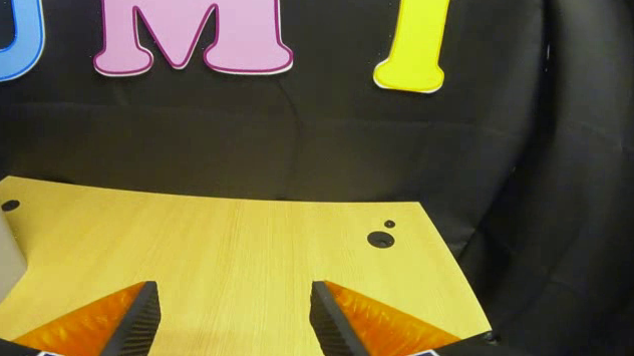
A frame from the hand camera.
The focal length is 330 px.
Between the spot at x=343, y=6 and the spot at x=337, y=116, the more distant from the lens is the spot at x=337, y=116.
The camera's distance to the spot at x=342, y=320 comes out to 11.6cm.
Measured in 3D, the distance from the spot at x=138, y=235 to the spot at x=199, y=338 is 27.0cm.
The spot at x=368, y=343 has a depth from the camera of 9.9cm.
